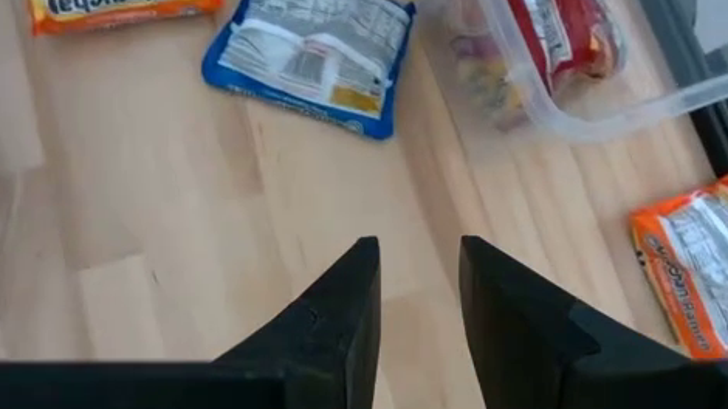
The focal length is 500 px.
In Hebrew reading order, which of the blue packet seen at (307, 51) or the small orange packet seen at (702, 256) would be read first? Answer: The small orange packet.
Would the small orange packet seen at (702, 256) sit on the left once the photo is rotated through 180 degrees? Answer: Yes.
